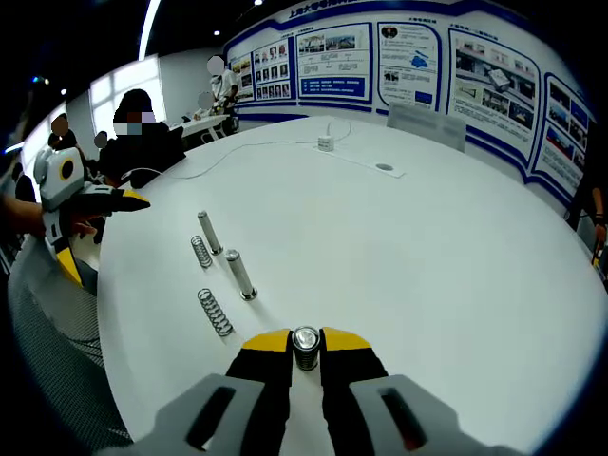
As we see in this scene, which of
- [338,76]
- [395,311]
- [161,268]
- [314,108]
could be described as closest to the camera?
[395,311]

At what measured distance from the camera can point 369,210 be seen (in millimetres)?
288

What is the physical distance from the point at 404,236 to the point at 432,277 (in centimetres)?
7.2

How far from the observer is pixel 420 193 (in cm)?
33.1

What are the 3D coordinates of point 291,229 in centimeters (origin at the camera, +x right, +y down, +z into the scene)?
(-2.1, -0.7, 25.9)

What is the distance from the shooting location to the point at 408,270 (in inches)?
7.88

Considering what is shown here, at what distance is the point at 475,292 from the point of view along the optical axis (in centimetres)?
16.5

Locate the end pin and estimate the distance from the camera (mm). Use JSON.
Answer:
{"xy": [304, 339], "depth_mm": 100}

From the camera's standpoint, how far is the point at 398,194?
325mm

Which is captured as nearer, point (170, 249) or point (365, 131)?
point (170, 249)

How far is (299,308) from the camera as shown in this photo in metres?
0.174

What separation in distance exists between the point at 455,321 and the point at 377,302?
88mm

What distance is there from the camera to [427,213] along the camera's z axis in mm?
281

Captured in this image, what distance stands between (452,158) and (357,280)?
0.682 m

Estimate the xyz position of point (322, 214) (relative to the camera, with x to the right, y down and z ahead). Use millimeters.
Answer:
(21, -30, 282)

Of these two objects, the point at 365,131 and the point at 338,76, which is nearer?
the point at 365,131

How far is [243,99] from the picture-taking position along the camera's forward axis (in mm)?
3326

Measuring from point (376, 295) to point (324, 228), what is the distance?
113mm
